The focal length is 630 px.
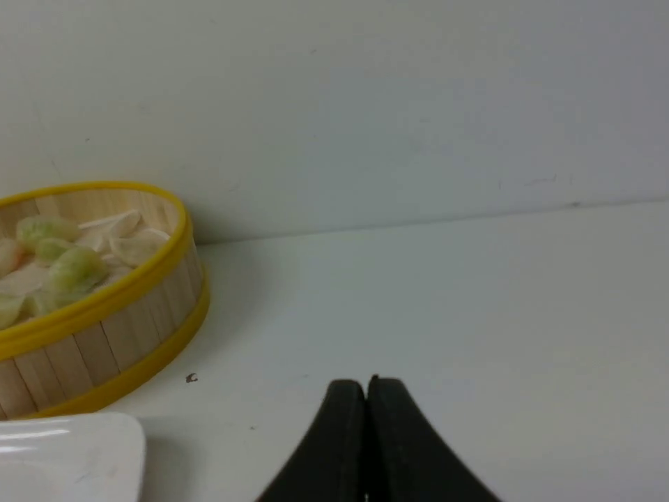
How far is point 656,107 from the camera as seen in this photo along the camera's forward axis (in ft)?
1.823

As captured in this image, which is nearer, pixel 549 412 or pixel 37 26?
pixel 549 412

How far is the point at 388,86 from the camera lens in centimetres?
56.0

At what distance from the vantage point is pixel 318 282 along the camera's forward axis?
1.783 ft

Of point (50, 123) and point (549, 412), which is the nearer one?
point (549, 412)

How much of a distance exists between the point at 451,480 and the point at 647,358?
1.193 ft

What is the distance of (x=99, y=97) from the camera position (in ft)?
1.884

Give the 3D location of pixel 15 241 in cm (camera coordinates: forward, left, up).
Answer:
(57.7, 28.7, 0.8)

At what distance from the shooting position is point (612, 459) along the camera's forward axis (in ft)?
1.064

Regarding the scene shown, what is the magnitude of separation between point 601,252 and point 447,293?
0.455 ft

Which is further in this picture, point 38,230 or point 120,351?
point 38,230

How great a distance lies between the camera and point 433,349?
0.431 m

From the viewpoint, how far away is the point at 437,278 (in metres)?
0.520

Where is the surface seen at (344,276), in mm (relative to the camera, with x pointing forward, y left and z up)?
(545, -9, -22)

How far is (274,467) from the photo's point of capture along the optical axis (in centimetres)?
35.2

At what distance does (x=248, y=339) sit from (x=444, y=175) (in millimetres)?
249

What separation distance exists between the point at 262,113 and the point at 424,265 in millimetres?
201

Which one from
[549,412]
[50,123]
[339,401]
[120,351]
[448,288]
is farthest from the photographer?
[50,123]

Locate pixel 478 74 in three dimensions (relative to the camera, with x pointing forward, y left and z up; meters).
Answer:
(0.551, -0.125, 0.153)

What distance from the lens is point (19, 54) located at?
21.98 inches

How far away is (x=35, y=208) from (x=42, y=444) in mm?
285

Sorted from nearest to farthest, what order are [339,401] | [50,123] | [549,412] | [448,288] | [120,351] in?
[339,401], [549,412], [120,351], [448,288], [50,123]

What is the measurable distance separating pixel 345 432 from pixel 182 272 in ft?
1.327
